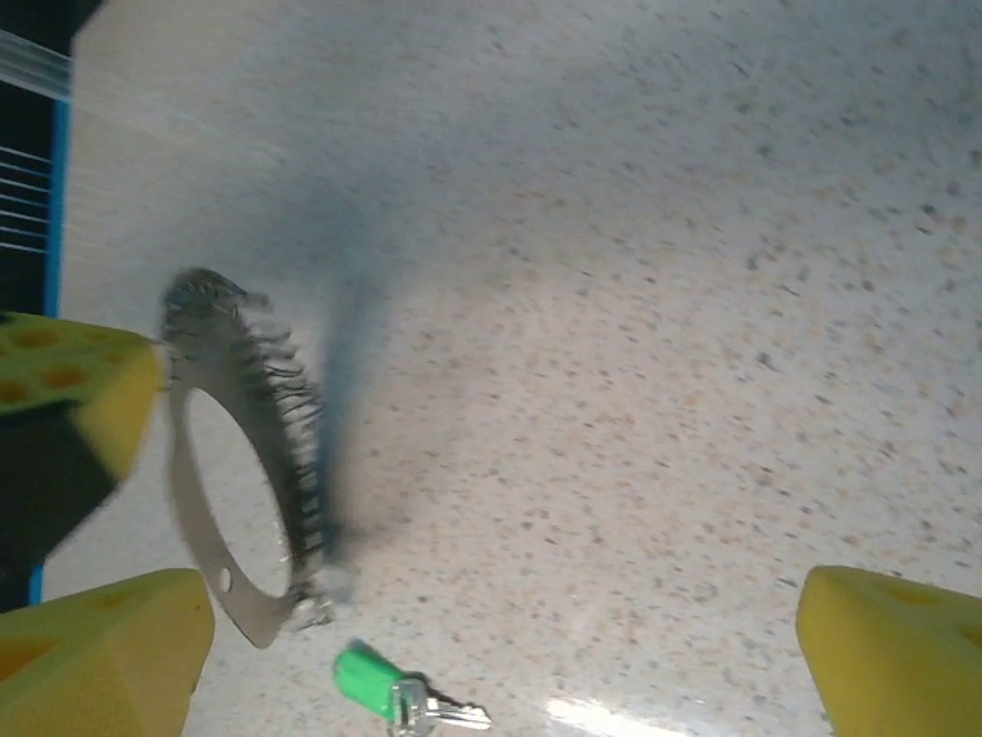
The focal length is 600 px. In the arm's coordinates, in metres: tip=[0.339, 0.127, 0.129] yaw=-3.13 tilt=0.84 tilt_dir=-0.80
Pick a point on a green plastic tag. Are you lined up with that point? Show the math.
Green plastic tag: at (365, 676)
Going straight down, the gripper lands at: (740, 515)
Offset right in the picture ≈ -0.177 m
Offset up in the picture ≈ -0.088 m
Picture right, in the arm's axes = (cos(yaw), sin(yaw)) = (cos(-3.13), sin(-3.13)) = (-1.000, -0.012)
Picture up, in the arm's axes = (-sin(yaw), cos(yaw)) = (0.012, -1.000)
Move = offset right × picture right + offset up × picture up = -0.177 × (-1.000, -0.012) + (-0.088) × (0.012, -1.000) = (0.176, 0.090) m
Goal = tip + move = (0.339, 0.127) + (0.176, 0.090) = (0.515, 0.217) m
Length of the move = √(0.176² + 0.090²) = 0.198 m
Lined up (within 0.02 m)? 0.198 ≥ 0.02, so no
